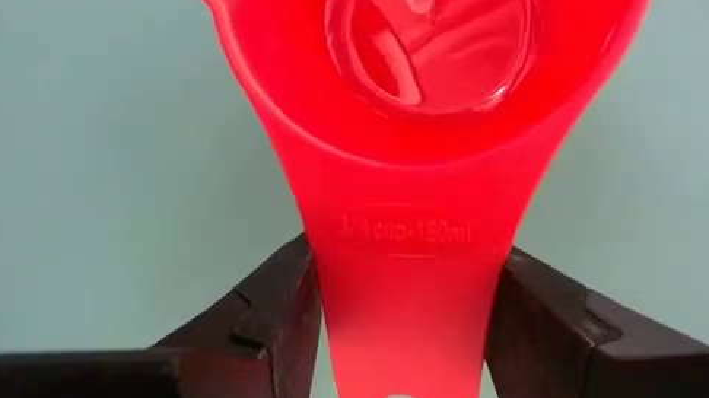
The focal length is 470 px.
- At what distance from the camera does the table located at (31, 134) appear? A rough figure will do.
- roughly 19 centimeters
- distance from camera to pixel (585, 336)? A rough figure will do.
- roughly 6 centimeters
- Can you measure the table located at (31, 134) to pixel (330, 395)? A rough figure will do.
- roughly 16 centimeters
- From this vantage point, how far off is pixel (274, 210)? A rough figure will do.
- roughly 18 centimeters
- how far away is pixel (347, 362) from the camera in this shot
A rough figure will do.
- roughly 10 centimeters
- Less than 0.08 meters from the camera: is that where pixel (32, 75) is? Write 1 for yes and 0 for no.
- 0
